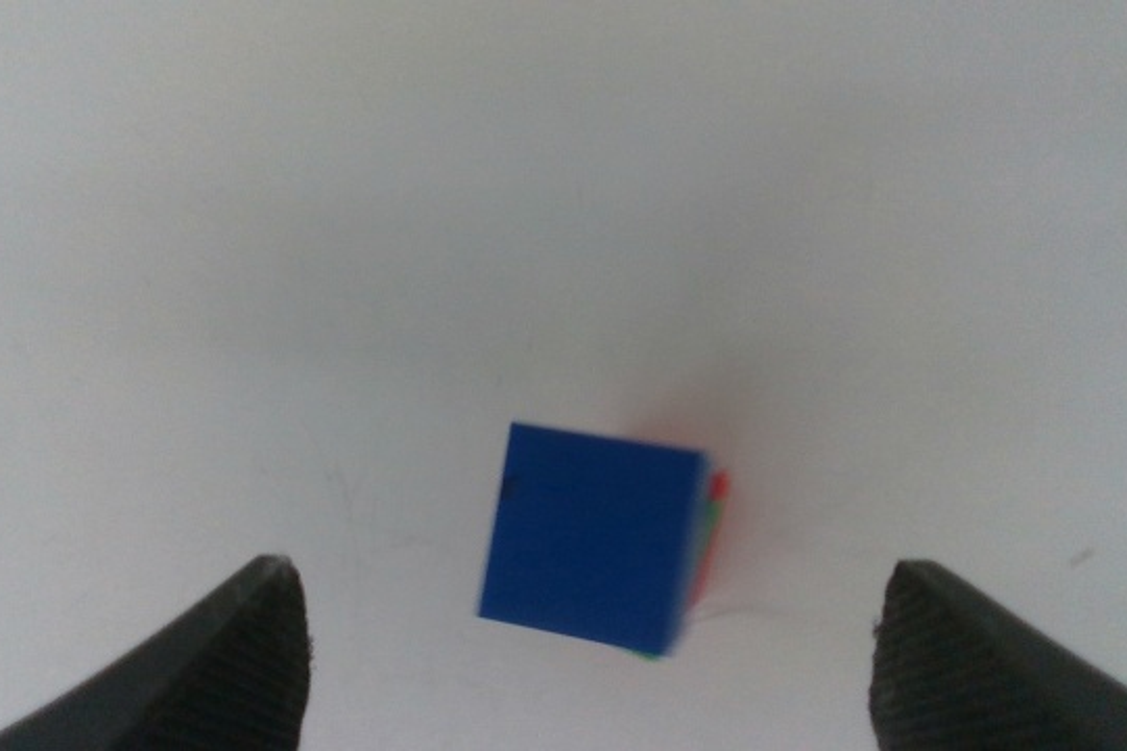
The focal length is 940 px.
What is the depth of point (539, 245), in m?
0.402
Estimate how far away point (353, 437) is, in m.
0.407
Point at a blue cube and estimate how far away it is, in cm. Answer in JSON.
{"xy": [591, 526], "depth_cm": 23.6}
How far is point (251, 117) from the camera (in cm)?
44.4
